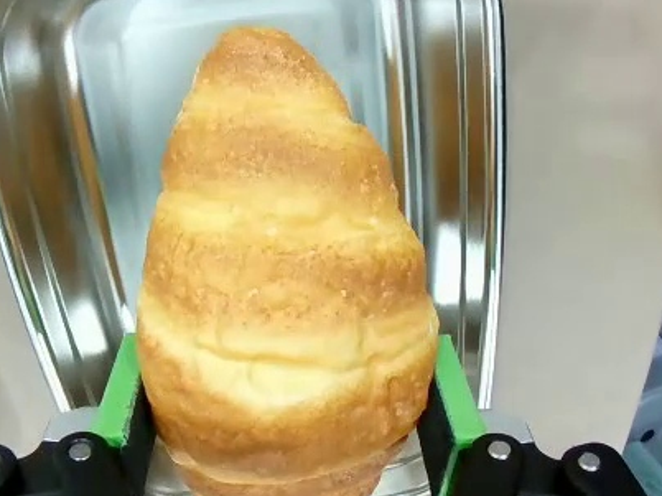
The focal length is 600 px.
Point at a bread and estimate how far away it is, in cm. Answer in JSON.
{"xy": [290, 325], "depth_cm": 9.9}
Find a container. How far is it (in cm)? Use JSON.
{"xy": [93, 28], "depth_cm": 17.1}
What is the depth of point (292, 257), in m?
0.101
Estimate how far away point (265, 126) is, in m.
0.109
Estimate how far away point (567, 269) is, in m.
0.222
